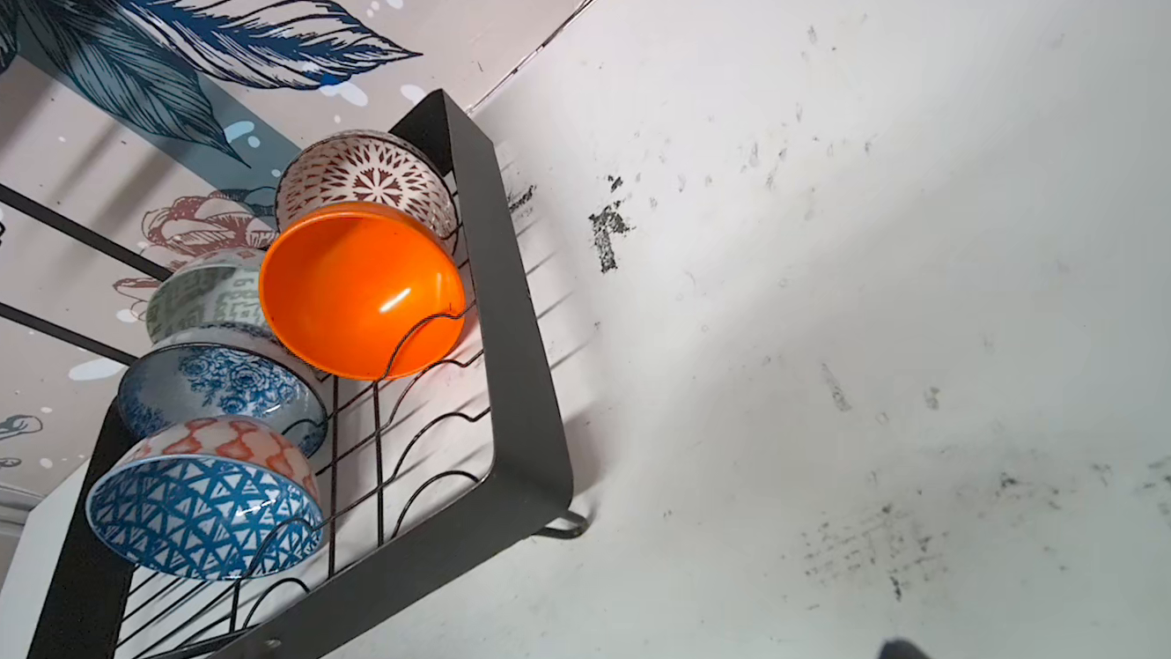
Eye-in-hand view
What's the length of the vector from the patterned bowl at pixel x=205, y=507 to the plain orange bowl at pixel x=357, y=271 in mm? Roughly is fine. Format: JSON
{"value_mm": 168}
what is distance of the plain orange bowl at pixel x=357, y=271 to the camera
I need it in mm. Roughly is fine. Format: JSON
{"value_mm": 353}
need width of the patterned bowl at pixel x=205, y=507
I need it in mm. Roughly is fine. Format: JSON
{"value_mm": 119}
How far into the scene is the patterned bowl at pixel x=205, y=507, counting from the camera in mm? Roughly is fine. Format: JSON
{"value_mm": 366}
